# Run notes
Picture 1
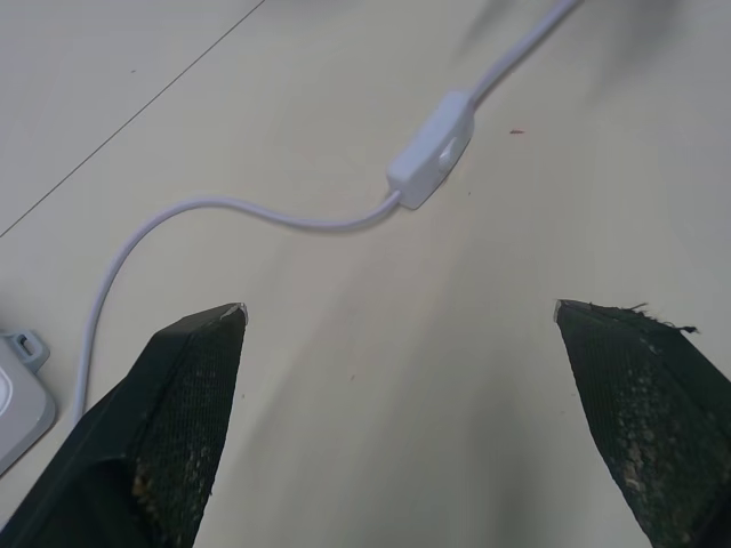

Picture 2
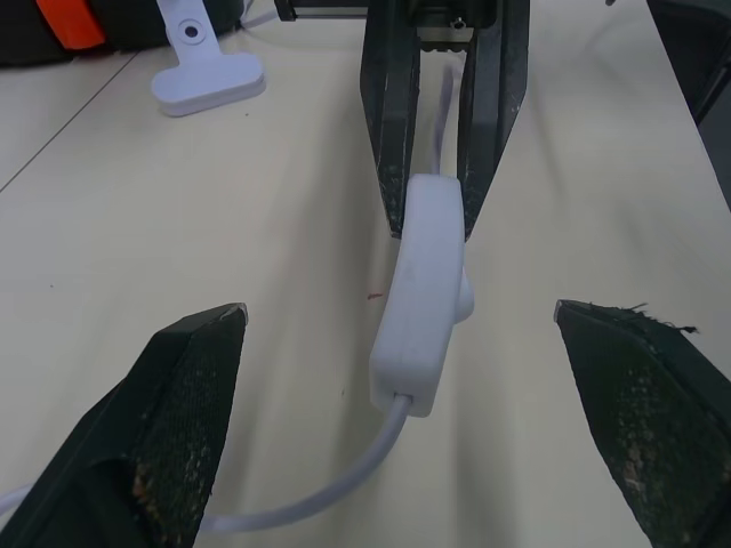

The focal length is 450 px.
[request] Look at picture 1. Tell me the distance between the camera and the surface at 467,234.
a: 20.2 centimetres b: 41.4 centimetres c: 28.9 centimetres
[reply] a
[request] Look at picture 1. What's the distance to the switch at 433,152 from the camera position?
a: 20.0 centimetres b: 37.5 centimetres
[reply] a
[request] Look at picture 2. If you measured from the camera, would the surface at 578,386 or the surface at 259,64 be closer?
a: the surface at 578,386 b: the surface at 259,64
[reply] a
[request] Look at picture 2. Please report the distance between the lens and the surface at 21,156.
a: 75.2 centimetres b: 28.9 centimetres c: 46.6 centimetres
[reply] b
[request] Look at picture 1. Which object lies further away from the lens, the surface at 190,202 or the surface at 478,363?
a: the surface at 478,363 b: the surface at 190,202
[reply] b
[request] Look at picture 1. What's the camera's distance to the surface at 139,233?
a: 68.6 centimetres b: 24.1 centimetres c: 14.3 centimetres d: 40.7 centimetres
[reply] b
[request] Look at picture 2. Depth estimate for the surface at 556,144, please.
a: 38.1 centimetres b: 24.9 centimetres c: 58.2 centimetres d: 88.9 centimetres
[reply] b
